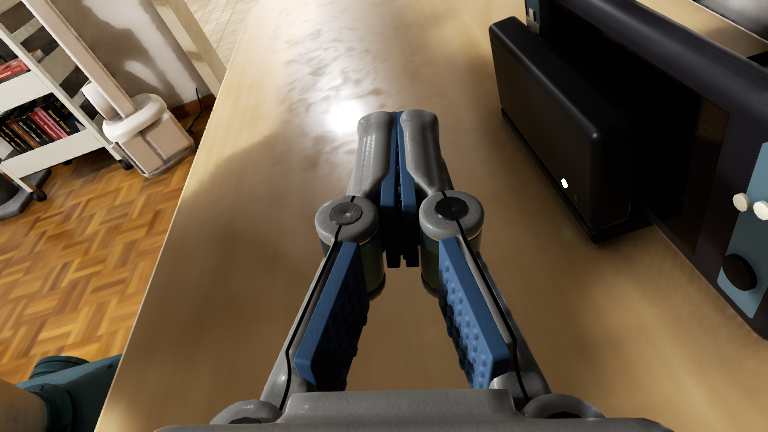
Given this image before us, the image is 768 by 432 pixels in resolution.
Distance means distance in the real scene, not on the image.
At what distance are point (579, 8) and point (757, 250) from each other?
14.9 centimetres

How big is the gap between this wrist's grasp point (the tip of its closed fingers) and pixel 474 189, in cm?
21.1

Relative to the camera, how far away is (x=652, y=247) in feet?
0.842

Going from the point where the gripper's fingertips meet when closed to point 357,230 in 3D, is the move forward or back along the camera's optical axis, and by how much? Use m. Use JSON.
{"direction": "back", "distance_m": 0.037}

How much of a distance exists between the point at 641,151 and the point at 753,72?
2.99 inches

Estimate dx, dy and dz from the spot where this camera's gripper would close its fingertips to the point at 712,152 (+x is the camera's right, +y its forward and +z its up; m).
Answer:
(0.127, 0.041, 0.011)

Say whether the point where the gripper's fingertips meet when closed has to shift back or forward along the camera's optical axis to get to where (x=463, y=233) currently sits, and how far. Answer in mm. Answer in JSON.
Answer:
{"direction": "back", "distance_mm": 40}

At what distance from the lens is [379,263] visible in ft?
0.360

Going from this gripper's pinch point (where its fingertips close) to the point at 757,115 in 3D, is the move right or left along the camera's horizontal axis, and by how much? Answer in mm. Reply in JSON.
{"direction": "right", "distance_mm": 122}

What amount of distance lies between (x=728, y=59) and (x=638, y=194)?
9.8 centimetres

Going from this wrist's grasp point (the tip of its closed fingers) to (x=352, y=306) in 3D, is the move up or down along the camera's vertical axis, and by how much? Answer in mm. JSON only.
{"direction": "down", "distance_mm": 34}

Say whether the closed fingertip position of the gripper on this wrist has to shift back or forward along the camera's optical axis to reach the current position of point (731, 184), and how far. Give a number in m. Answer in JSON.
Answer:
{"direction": "forward", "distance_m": 0.038}

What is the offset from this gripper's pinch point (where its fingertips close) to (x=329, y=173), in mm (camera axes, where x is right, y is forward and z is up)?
(-56, 276, 25)

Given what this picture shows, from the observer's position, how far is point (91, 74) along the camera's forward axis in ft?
4.899

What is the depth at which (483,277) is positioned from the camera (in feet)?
0.286

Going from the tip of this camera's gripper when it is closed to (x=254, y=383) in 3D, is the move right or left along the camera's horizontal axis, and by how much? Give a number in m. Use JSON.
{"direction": "left", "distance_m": 0.087}

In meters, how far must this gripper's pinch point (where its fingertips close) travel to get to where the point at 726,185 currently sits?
0.138

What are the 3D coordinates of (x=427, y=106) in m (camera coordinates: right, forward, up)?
(0.043, 0.436, 0.108)

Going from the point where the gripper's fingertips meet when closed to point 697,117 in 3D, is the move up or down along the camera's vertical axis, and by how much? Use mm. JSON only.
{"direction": "up", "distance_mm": 25}

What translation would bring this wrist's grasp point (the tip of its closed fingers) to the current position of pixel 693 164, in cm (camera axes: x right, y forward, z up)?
(12.9, 5.6, 0.8)
